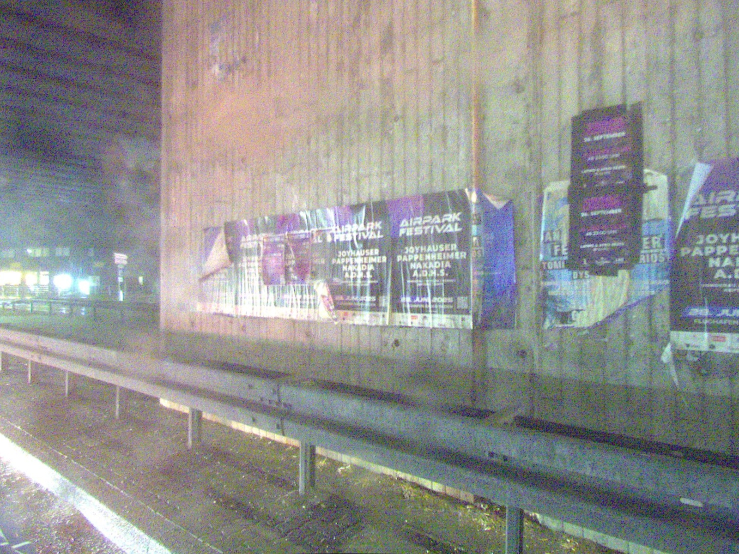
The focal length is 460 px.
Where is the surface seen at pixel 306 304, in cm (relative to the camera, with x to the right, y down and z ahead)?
(-49, 21, 359)

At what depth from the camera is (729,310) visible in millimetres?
2080

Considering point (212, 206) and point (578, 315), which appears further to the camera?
point (212, 206)

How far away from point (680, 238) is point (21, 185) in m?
20.2

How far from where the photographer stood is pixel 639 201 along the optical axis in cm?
228

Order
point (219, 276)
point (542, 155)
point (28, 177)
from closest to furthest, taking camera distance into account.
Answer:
point (542, 155)
point (219, 276)
point (28, 177)

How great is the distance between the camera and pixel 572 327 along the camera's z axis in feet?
8.00

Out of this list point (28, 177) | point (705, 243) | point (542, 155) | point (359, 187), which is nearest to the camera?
point (705, 243)

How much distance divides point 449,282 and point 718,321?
1312 mm

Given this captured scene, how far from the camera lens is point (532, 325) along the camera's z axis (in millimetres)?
2615

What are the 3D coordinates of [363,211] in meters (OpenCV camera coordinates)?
(-0.05, -0.46, 3.29)

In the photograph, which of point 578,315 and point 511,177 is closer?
point 578,315

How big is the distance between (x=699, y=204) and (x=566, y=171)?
605mm

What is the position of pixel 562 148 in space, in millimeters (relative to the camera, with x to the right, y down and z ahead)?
(1021, -662, 2490)

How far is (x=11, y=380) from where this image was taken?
20.6 ft

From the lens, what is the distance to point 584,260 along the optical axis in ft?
7.94

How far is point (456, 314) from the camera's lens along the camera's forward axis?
9.27ft

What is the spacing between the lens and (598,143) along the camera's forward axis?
7.81ft

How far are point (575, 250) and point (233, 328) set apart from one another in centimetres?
293

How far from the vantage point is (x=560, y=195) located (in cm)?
252

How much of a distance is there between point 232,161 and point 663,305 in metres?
3.47

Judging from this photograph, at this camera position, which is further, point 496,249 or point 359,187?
point 359,187

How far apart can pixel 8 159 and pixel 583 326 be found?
1591cm
